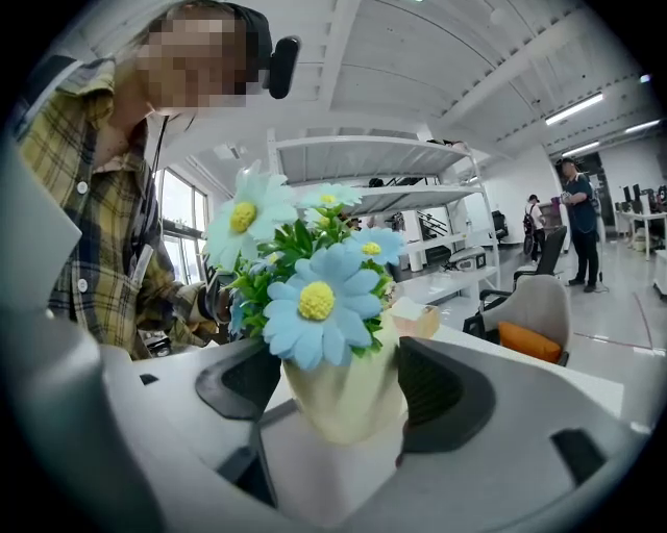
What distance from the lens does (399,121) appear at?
112.4cm

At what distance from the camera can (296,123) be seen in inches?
35.31

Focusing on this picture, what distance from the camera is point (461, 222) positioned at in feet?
4.603

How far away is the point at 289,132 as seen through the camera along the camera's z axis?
980mm
